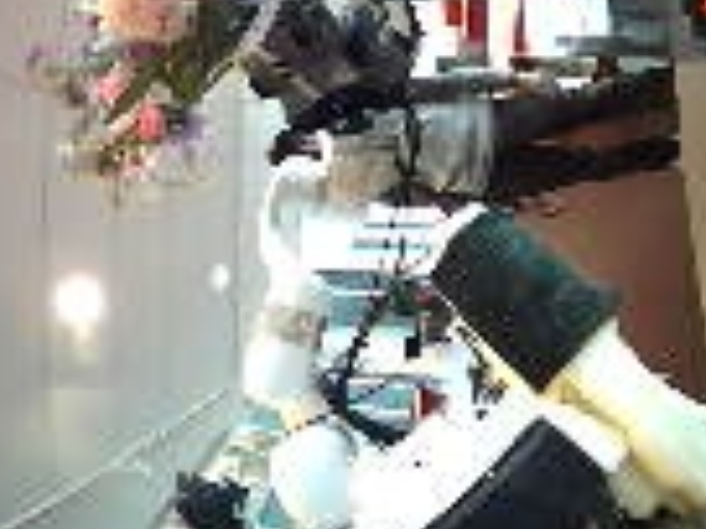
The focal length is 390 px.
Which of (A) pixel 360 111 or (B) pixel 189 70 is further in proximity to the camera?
(A) pixel 360 111

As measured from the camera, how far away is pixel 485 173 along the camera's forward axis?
4.341 ft

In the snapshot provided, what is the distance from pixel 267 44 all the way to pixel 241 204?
12.179ft

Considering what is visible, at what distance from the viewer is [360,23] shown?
294mm

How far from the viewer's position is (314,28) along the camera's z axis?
0.27 metres

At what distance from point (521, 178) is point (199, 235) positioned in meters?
2.50

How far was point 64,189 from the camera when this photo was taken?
165.2cm

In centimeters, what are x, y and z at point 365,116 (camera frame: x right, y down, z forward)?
(2.1, -17.7, 46.1)

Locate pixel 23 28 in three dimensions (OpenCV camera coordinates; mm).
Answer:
(-1585, -1167, 1264)

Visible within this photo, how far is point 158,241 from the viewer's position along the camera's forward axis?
248.3cm

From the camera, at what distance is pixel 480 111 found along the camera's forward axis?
1206 mm

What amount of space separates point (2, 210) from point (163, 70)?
67.16 inches

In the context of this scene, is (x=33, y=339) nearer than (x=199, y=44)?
No

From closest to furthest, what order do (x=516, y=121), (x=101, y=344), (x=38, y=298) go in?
(x=516, y=121) < (x=38, y=298) < (x=101, y=344)

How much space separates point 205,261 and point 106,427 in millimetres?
1553

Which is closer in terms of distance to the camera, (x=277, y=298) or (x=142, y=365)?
(x=277, y=298)

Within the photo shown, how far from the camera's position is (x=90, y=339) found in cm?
188.7

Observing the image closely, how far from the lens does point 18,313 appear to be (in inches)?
55.26

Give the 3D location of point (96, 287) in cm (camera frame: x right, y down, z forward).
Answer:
(-143.3, 16.9, 191.6)

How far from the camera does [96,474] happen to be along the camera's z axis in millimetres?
1909

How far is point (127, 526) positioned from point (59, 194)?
2.30 metres

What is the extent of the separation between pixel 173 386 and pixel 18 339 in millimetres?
1453

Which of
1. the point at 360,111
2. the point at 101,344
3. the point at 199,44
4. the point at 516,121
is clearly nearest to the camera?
the point at 199,44
